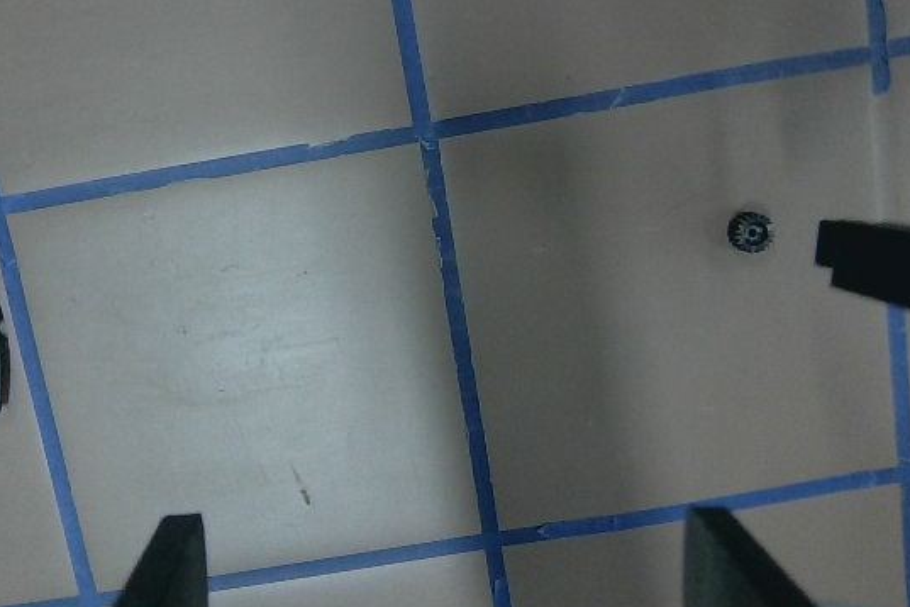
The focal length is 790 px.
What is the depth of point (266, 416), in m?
0.45
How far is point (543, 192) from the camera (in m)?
0.43
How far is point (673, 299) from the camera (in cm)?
43.5
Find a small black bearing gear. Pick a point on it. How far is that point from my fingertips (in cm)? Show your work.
Where the fingertips would meet: pixel (439, 527), depth ~ 16.0 cm
Small black bearing gear: pixel (749, 229), depth ~ 42.4 cm
Ahead = object depth - fingertip depth = 42.4 - 16.0 = 26.4 cm
Right of the fingertips ~ 18.7 cm
Down from the fingertips ~ -6.6 cm
Straight-line distance = sqrt(ahead**2 + right**2 + down**2) = sqrt(26.4**2 + 18.7**2 + (-6.6)**2) = 33.0 cm
